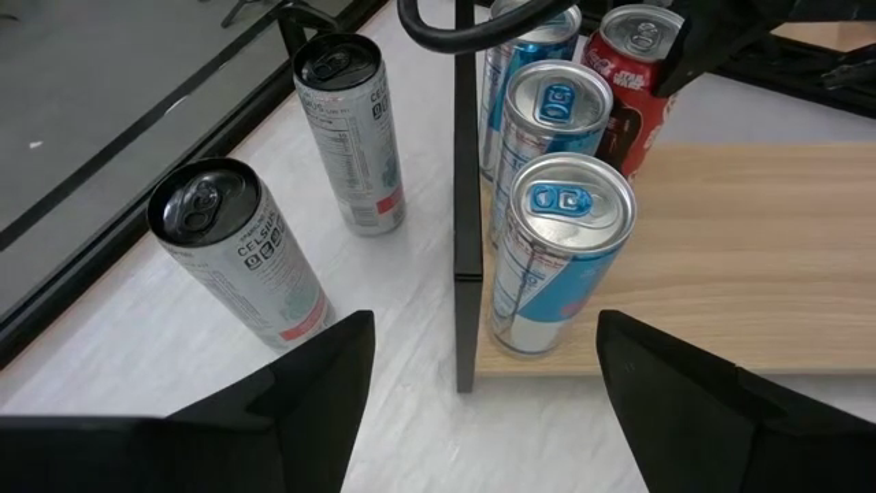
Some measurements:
What's the planar correction from the current tool axis to the rail at [467, 206] in centimetres? Digits only. Positive means left and up.
Answer:
(0.0, 1.1)
What is the depth gap between the gripper fingertips and the rail at [467, 206], along the approach direction only in centimetres? Digits only.
Answer:
7.9
